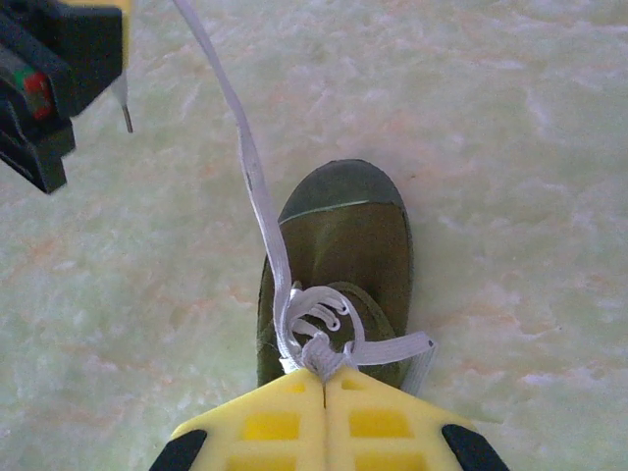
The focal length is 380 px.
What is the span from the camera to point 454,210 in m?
0.263

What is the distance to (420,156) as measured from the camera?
11.17 inches

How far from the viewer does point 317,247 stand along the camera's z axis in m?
0.248

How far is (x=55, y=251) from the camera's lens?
1.272ft

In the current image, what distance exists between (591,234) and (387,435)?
22.4 centimetres

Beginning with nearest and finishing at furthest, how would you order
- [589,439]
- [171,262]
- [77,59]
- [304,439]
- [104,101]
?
[304,439], [77,59], [589,439], [171,262], [104,101]

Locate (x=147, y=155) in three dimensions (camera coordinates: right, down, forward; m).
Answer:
(-0.171, -0.081, 0.384)

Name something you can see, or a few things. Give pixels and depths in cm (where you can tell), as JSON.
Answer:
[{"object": "laces", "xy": [314, 328]}, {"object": "shoe", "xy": [343, 226], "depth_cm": 24.4}]

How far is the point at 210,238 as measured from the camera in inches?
12.83

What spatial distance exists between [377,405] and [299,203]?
20.0 cm

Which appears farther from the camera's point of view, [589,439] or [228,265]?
[228,265]

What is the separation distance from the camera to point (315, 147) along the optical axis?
0.318 metres

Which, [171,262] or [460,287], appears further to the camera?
[171,262]

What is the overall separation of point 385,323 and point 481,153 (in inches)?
5.65

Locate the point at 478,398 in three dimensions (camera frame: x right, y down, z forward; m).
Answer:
(0.096, 0.096, 0.224)

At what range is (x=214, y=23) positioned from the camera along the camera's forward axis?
1.353 feet

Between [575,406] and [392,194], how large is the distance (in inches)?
6.18

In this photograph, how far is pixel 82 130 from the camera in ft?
1.422
